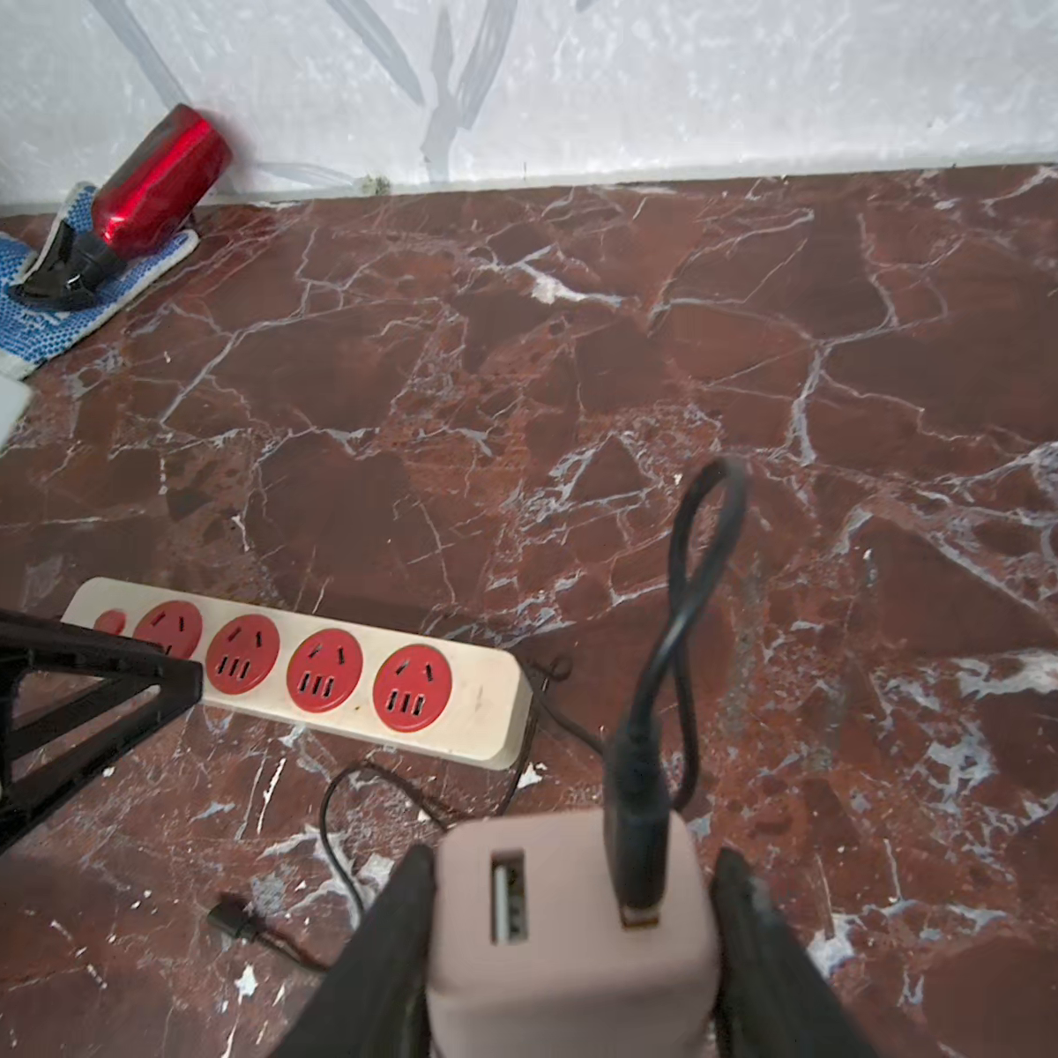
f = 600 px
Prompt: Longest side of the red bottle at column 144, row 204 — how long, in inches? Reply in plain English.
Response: Taking its longest dimension, the red bottle at column 144, row 204 measures about 7.2 inches.

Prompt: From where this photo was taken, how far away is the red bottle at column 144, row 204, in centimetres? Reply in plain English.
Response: The z-distance from the camera to the red bottle at column 144, row 204 is 45.1 centimetres.

